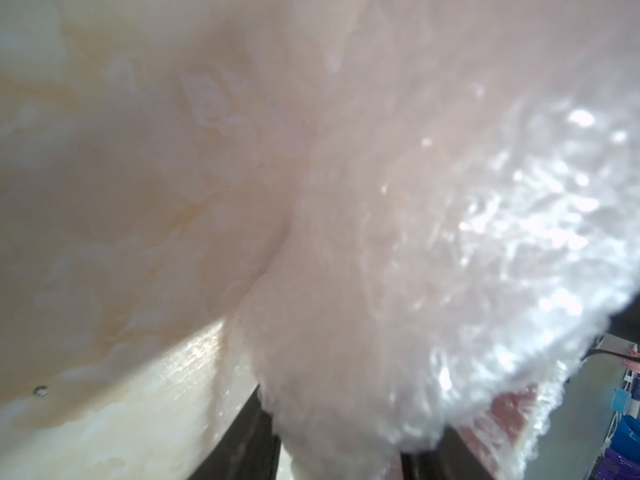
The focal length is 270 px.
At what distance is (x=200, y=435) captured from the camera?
124mm

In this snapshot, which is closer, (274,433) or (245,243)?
(274,433)

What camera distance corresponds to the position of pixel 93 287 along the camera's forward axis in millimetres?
95

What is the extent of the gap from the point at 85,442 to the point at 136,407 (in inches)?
0.65

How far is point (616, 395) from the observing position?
1.734 feet

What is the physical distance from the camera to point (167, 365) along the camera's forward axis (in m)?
0.112

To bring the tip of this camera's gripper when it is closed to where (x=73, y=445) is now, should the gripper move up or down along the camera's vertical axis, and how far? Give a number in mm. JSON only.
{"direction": "down", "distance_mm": 20}

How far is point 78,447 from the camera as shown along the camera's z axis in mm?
103

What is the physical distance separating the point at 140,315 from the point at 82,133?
6.0 centimetres

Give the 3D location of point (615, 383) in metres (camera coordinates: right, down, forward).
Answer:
(0.597, 0.271, 0.512)

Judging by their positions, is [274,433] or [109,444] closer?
[274,433]

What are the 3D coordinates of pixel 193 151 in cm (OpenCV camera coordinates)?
(-4.6, -3.1, 10.1)

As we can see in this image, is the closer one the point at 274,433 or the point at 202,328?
the point at 274,433

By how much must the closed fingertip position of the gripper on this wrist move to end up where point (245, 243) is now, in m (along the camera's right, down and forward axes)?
(-0.038, -0.046, 0.020)

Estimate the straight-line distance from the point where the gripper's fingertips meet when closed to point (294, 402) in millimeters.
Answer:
26

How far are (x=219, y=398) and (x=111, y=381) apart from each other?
4.2cm

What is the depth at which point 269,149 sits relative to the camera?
113 millimetres

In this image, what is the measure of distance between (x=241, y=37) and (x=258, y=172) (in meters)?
0.047

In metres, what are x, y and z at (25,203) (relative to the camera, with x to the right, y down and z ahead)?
(-0.086, -0.010, 0.084)

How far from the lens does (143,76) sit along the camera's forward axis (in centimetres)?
9.0

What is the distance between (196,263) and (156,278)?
1.4 centimetres

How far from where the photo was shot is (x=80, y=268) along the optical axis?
9.3 cm

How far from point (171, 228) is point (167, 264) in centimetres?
1.3

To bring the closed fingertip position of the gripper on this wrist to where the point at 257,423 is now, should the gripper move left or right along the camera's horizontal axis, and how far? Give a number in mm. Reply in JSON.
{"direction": "left", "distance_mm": 22}

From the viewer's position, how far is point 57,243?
0.291 feet
